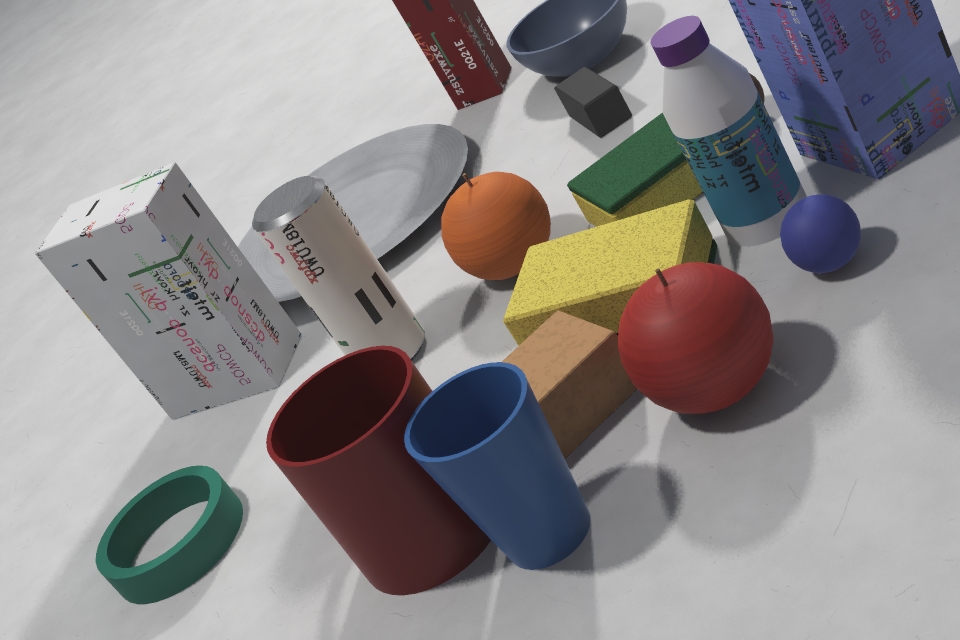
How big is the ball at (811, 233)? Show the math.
Actual span: about 4.2 cm
Edges: (780, 233), (860, 233)
Span in the image = 860 - 780 = 80 px
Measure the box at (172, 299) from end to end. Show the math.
Actual span: about 17.3 cm
Edges: (95, 194), (244, 397)
Span in the image = sqrt((244 - 95)^2 + (397 - 194)^2) = 252 px
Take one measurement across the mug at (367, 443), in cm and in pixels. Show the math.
Actual span: about 13.1 cm
Edges: (315, 374), (462, 570)
Span in the image = sqrt((462 - 315)^2 + (570 - 374)^2) = 245 px
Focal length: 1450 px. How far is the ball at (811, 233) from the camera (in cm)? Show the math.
Depth = focal length * actual span / span in the image = 1450 * 4.2 / 80 = 76.1 cm
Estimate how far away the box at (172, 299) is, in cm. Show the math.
Depth = focal length * actual span / span in the image = 1450 * 17.3 / 252 = 99.5 cm
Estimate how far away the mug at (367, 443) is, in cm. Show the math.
Depth = focal length * actual span / span in the image = 1450 * 13.1 / 245 = 77.5 cm
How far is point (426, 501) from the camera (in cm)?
73.2
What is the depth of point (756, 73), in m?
1.01
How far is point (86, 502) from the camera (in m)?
1.02
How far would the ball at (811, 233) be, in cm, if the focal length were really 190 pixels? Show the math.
Depth = focal length * actual span / span in the image = 190 * 4.2 / 80 = 10.0 cm
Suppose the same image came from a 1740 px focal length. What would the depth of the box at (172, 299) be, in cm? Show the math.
Depth = focal length * actual span / span in the image = 1740 * 17.3 / 252 = 119.5 cm
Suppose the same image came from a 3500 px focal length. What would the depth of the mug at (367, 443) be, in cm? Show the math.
Depth = focal length * actual span / span in the image = 3500 * 13.1 / 245 = 187.1 cm
